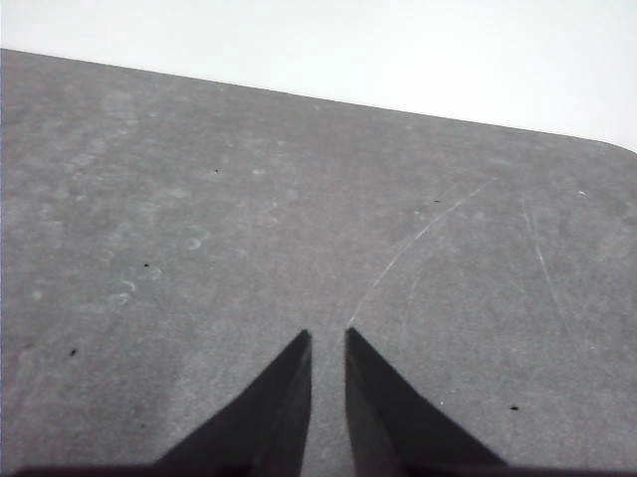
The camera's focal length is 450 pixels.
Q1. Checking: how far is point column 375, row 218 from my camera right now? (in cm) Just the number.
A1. 41.5

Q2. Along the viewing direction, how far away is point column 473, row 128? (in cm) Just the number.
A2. 67.9

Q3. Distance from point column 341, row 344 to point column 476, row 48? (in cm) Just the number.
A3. 51.0

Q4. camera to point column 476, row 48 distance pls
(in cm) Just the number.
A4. 61.9

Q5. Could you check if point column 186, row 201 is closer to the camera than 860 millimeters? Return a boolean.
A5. True

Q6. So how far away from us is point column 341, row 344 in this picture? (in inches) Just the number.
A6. 11.1

